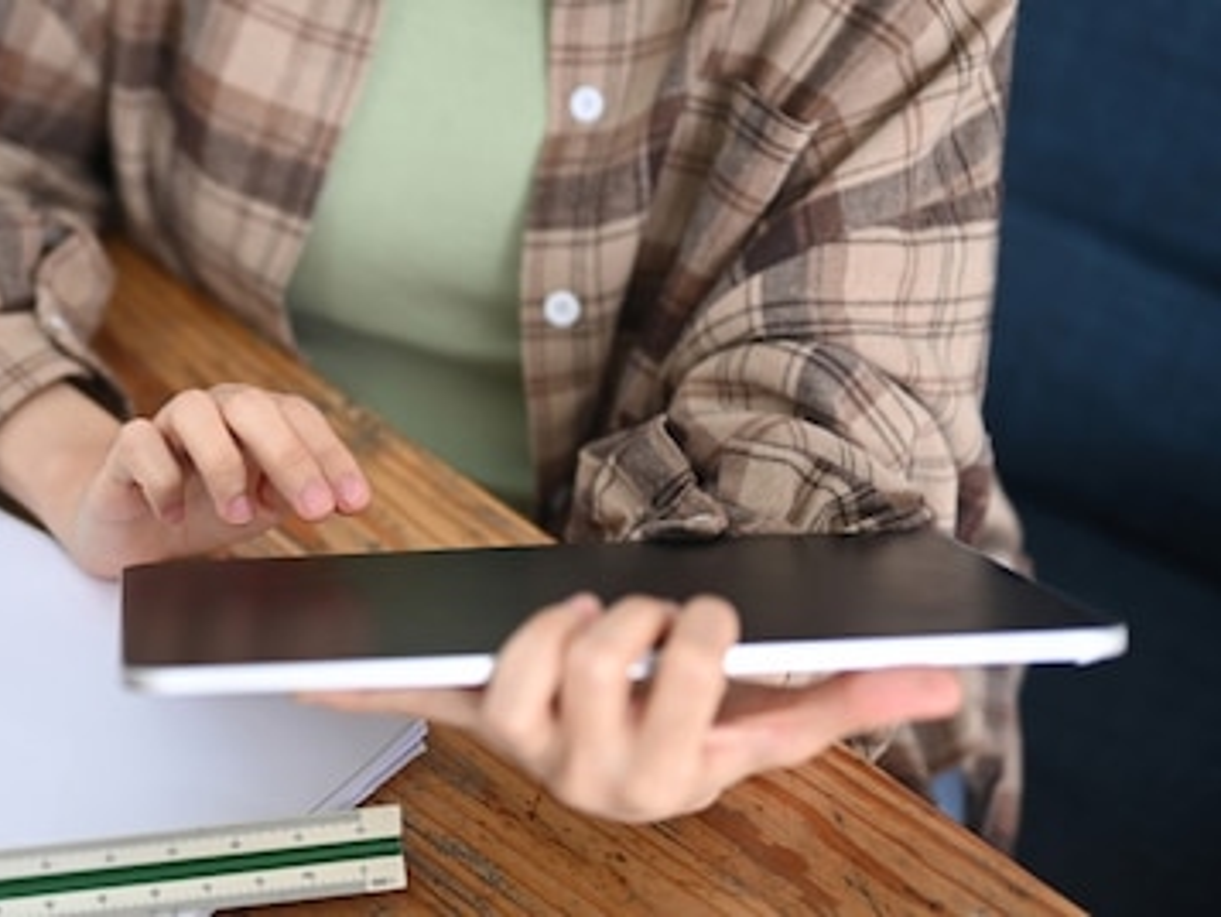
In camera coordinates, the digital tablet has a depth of 0.828 m.
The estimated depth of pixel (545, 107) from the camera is 1.061 m.
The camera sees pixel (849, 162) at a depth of 0.987 m.
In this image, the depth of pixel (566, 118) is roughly 1.054 m.
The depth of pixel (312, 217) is 1.103 m.
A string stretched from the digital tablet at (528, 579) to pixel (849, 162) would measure 0.230 m.
